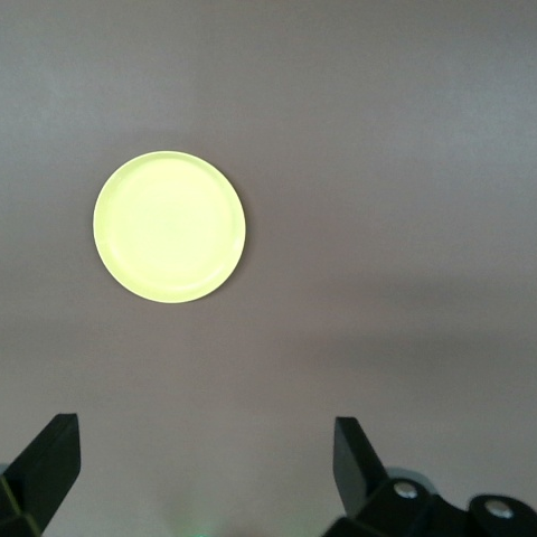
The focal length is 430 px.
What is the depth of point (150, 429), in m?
0.60
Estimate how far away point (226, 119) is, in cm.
51.9
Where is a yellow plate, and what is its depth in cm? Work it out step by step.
Location: (168, 217)
Edge pixels: (114, 172), (224, 281)
Apparent span = √((224 - 114)² + (281 - 172)²) = 155 px
Physical span ≈ 18.7 cm
Depth = focal length · physical span / apparent span = 430 · 18.7 / 155 = 51.9 cm
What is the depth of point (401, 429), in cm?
59.1
